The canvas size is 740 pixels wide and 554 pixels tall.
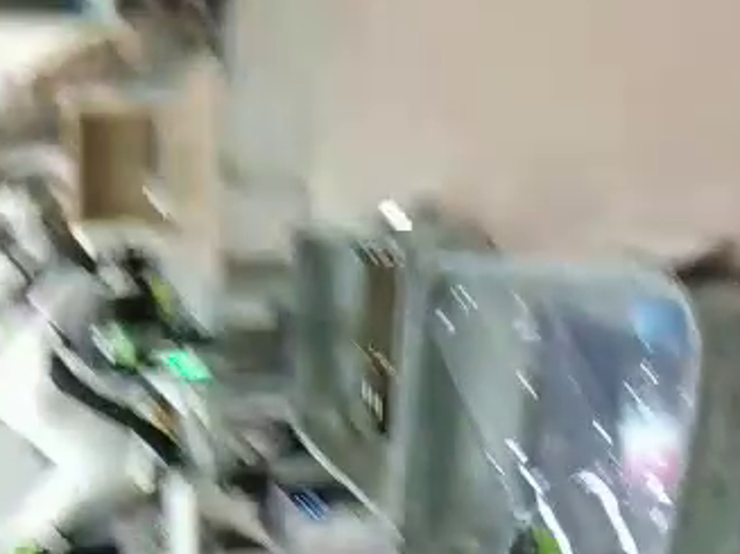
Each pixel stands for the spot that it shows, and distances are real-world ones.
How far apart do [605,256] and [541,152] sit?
104 mm

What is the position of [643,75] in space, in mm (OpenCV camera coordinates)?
(169, -123, 475)

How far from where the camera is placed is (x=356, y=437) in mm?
845

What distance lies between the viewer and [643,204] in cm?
48.1

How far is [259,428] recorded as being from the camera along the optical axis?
2.564 meters

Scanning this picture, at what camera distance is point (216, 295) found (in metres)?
2.283

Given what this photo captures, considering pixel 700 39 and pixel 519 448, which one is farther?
pixel 519 448

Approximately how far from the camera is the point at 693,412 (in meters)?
0.316

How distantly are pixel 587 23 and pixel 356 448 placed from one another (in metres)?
0.472

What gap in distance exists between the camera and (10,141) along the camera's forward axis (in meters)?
4.673

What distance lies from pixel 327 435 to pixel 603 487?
0.386 meters

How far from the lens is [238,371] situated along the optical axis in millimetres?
2370

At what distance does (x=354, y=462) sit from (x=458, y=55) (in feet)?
1.267

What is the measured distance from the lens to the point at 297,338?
0.892 metres

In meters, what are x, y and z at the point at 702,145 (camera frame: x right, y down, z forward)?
(0.188, -0.075, 0.434)

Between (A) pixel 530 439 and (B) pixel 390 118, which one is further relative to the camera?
(B) pixel 390 118

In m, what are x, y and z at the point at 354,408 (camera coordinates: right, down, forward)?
(-0.016, 0.142, 0.881)

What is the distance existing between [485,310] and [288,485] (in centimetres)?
208.2

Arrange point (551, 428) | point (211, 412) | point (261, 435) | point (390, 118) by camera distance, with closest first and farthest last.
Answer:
point (551, 428) < point (390, 118) < point (211, 412) < point (261, 435)

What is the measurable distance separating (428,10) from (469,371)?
1.092ft

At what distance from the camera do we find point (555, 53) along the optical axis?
557 millimetres

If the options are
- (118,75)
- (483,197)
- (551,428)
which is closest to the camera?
(551,428)

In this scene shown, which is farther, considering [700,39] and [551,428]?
[551,428]
